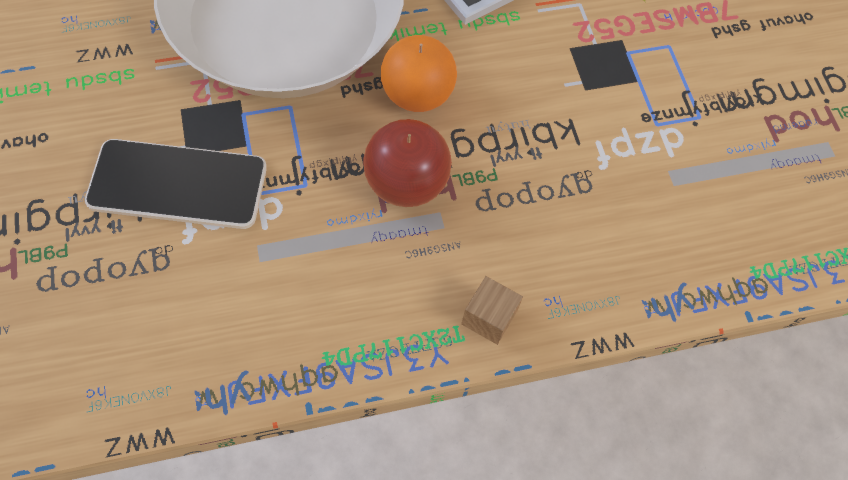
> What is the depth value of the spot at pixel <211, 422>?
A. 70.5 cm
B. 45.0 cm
A.
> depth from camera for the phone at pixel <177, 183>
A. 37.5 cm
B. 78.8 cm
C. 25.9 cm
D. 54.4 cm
B.
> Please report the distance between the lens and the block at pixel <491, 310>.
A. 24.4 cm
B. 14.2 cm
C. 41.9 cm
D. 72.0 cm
D.
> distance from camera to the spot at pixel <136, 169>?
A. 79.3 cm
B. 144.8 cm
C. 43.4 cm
A.
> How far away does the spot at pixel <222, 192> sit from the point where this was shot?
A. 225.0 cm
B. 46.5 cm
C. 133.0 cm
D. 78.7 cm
D.
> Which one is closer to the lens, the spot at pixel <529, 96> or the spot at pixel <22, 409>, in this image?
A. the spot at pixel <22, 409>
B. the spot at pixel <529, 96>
A.
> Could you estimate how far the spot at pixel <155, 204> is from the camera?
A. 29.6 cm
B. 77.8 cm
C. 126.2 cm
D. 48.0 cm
B.
